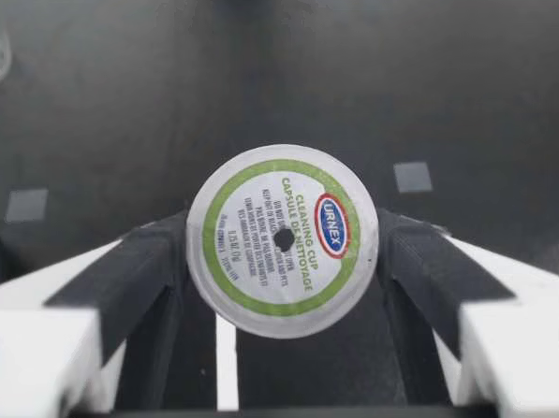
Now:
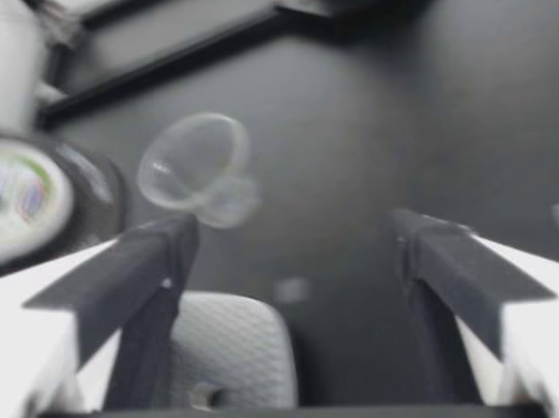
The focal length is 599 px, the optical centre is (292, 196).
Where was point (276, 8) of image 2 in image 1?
out of view
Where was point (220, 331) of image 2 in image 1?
out of view
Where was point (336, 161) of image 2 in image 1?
[139, 50]
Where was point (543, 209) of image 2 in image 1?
[384, 166]
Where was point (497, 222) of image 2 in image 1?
hidden
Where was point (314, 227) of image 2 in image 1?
[85, 127]
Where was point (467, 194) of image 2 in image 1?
[297, 128]
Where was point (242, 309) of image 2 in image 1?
out of view
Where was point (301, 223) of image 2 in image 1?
[70, 119]
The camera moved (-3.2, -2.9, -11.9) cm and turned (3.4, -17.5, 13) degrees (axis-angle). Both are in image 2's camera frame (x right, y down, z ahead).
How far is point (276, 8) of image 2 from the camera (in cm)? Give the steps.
Same point in image 1: out of view, so can't triangulate
Depth ≈ 63.6 cm
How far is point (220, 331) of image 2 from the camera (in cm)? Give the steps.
Same point in image 1: out of view, so can't triangulate
Depth ≈ 44.1 cm
